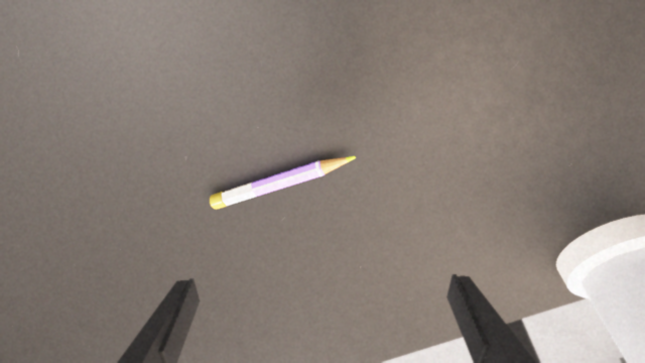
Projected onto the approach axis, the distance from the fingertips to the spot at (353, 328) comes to 5.9 inches.
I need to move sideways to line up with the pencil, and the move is 1.1 inches left.
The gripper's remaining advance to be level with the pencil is 3.5 inches.
